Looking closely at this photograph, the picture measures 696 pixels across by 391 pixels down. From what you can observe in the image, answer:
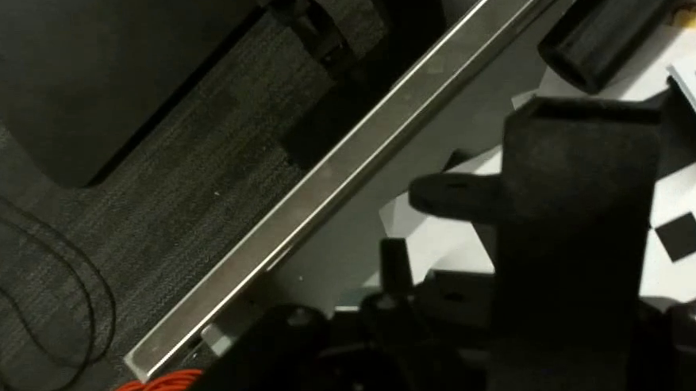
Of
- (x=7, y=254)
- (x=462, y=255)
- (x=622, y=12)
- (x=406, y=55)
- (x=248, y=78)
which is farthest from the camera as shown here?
(x=7, y=254)

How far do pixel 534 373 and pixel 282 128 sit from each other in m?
1.002

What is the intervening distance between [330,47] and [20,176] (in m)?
1.089

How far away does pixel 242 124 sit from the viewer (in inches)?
44.05

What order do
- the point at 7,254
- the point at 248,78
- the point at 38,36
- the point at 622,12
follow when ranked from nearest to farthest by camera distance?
the point at 622,12 → the point at 38,36 → the point at 248,78 → the point at 7,254

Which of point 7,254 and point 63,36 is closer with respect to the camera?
point 63,36

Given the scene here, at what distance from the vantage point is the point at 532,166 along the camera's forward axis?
11.7 centimetres

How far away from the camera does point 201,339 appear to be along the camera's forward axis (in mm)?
298

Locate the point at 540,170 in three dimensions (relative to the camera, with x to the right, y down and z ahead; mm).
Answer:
(39, -5, 117)

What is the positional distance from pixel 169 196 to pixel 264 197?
0.198 meters

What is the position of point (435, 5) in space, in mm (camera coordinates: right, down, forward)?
(124, -269, 821)

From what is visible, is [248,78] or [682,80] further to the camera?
[248,78]

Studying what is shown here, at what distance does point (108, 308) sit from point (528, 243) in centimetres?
121.6

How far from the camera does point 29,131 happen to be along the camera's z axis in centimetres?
35.6

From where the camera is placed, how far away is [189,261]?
3.791 feet

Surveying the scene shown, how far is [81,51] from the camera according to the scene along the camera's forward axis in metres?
0.346

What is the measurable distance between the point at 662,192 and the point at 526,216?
21.9cm

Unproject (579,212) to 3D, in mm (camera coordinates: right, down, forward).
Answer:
(47, 3, 116)

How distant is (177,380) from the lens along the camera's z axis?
1143 mm

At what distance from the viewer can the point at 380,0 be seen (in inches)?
27.30

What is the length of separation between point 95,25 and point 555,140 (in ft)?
1.013

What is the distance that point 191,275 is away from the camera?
1.155m

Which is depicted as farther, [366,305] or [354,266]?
[354,266]
